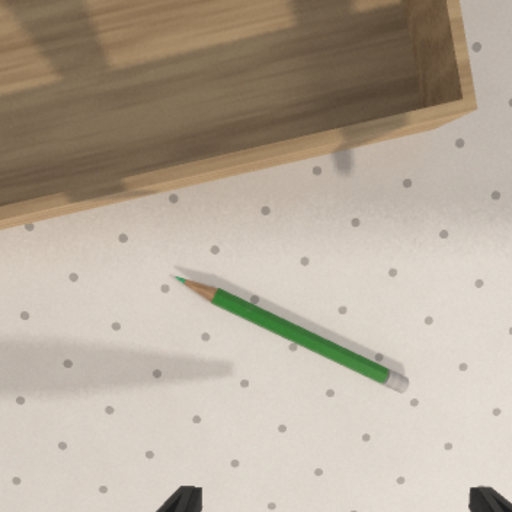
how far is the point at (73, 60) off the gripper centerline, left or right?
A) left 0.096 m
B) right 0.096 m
A
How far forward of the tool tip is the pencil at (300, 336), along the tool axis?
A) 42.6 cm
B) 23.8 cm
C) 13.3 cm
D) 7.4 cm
D
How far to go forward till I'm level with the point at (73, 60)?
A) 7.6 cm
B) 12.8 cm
A
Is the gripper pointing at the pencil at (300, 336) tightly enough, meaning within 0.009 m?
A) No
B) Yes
A
